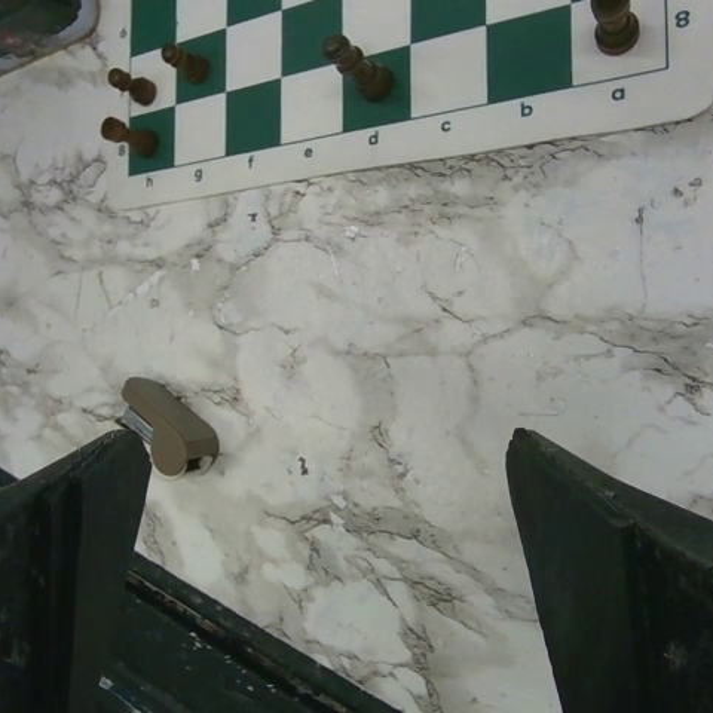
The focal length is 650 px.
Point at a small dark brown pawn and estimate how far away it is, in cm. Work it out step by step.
Pixel: (187, 63)
Opposite edges: (163, 54), (207, 74)
Apparent span = √((207 − 163)² + (74 − 54)²) = 48 px
Actual span ≈ 2.7 cm
Depth = focal length × actual span / apparent span = 650 × 2.7 / 48 = 36.6 cm
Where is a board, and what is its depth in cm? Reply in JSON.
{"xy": [507, 77], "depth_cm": 28.8}
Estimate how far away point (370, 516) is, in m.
0.318
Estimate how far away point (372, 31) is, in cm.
31.9
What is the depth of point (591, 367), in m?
0.271
